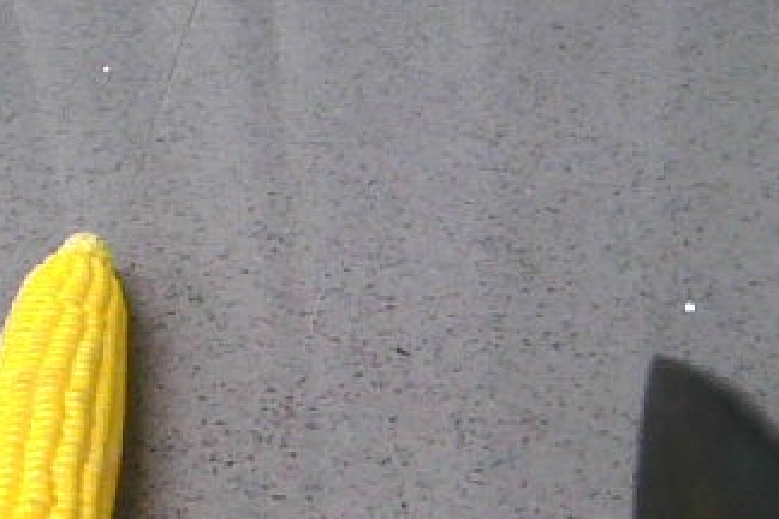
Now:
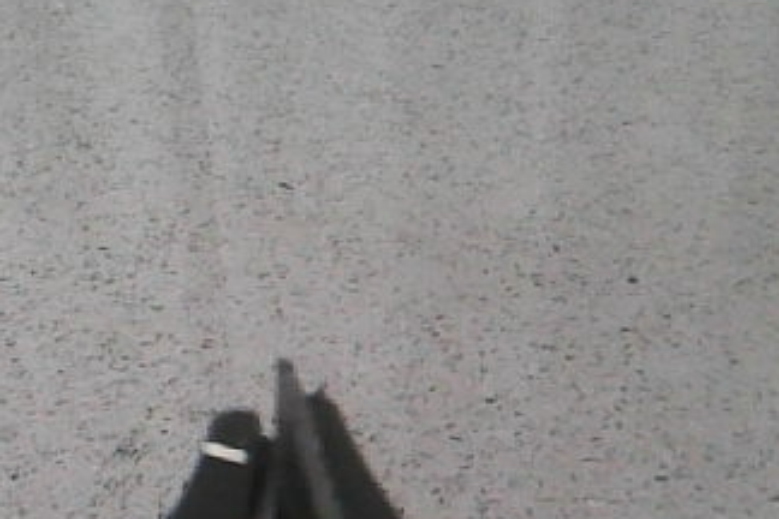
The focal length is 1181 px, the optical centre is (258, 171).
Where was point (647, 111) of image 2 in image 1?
[775, 270]
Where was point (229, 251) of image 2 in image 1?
[349, 430]
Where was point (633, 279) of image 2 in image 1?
hidden
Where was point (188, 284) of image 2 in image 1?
[310, 469]
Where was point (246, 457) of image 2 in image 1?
on the gripper
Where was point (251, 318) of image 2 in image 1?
[375, 513]
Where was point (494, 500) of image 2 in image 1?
out of view
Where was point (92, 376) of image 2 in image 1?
out of view
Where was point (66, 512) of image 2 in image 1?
out of view
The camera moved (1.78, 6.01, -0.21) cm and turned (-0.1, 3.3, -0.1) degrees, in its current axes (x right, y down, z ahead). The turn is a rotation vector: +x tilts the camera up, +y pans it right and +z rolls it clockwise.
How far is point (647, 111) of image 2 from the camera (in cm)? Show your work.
In image 1: (775, 270)
Lens distortion: small
With the camera's turn undone = (775, 270) rotated by (0.1, -3.3, 0.1) degrees = (696, 266)
Disparity in y = 266 - 111 = 155 px
Pixels from centre = 266 - 171 = 95 px
Depth = (focal length · move down - pixels from centre · move ahead) / disparity = (1181 · 6.01 - 95 · (-0.21)) / 155 = (7097.81 - (-19.95)) / 155 = 7117.76 / 155 = 45.9 cm
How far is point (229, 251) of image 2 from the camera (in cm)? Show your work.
In image 1: (349, 430)
Lens distortion: small
With the camera's turn undone = (349, 430) rotated by (0.1, -3.3, 0.1) degrees = (280, 427)
Disparity in y = 427 - 251 = 176 px
Pixels from centre = 427 - 171 = 256 px
Depth = (focal length · move down - pixels from centre · move ahead) / disparity = (1181 · 6.01 - 256 · (-0.21)) / 176 = (7097.81 - (-53.76)) / 176 = 7151.57 / 176 = 40.6 cm
